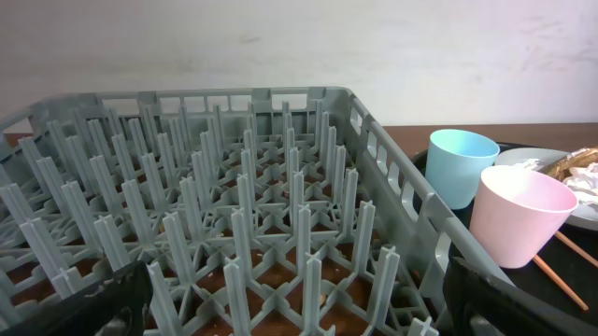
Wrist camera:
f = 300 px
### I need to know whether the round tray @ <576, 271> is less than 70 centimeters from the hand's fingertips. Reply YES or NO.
YES

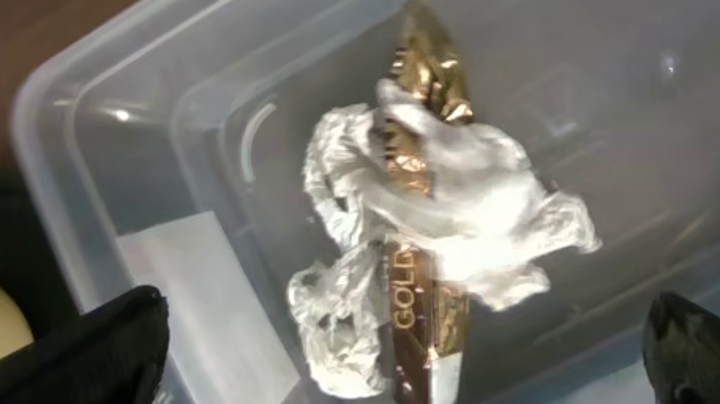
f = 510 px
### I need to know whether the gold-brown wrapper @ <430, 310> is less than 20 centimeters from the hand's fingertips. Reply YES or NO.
YES

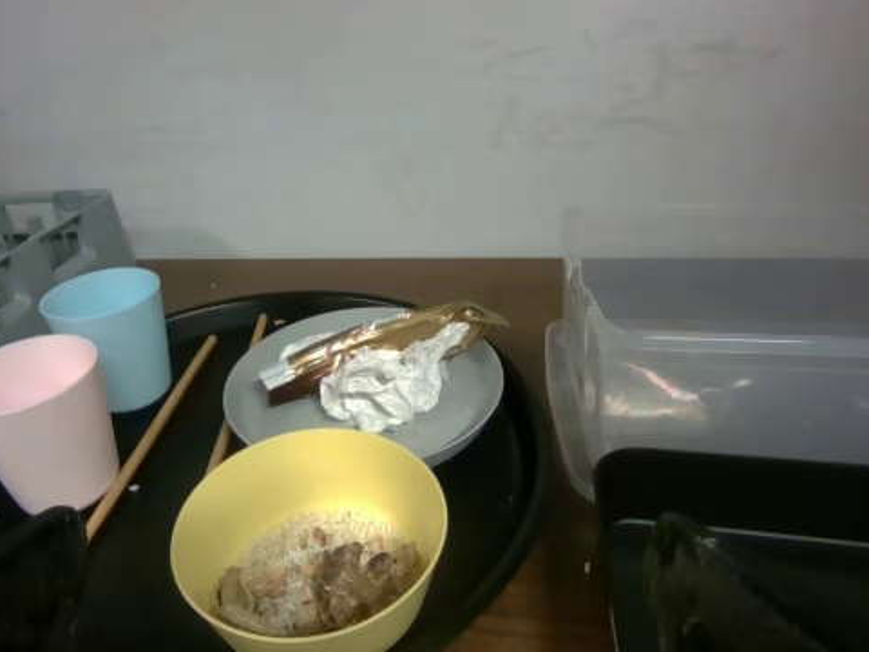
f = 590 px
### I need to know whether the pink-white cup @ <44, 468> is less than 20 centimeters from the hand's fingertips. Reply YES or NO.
NO

